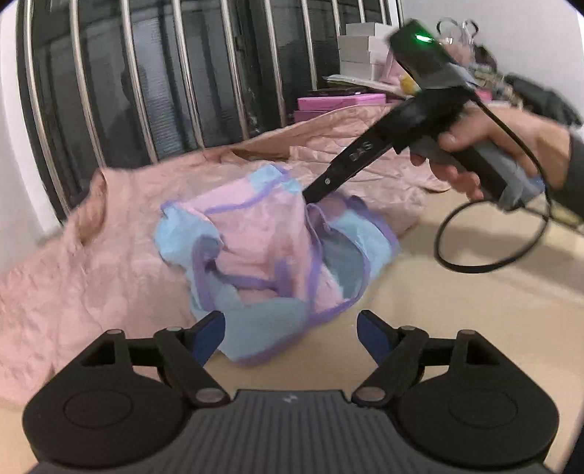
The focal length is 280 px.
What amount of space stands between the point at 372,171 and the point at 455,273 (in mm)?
252

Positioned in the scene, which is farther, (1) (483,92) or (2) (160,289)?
(1) (483,92)

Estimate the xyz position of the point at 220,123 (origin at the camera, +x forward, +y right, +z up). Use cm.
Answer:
(72.8, -20.4, 33.0)

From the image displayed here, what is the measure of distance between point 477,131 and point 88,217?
606 millimetres

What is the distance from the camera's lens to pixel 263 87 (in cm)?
77.0

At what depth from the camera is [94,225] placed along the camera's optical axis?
1.482ft

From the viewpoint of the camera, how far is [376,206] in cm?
36.8

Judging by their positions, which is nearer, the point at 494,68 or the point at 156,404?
the point at 156,404

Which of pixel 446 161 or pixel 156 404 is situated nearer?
pixel 156 404

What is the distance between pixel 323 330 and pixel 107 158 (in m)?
0.670

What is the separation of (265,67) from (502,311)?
32.94 inches

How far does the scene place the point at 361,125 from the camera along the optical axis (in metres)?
0.591

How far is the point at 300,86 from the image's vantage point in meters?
0.787

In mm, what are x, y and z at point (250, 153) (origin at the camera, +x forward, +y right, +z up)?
(657, -102, 208)

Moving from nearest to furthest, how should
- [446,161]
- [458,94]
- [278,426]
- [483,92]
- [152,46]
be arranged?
[278,426], [458,94], [446,161], [483,92], [152,46]

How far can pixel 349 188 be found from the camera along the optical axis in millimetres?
432

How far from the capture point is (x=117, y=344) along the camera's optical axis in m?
0.074

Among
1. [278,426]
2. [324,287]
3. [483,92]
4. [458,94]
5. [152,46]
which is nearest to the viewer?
[278,426]

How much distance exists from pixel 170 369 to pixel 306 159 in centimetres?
54.4

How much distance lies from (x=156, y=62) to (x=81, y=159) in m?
0.316

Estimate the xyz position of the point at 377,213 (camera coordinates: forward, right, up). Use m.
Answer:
(0.351, 0.112, 0.031)

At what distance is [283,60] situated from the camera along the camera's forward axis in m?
0.721

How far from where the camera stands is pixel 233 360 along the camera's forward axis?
0.195m
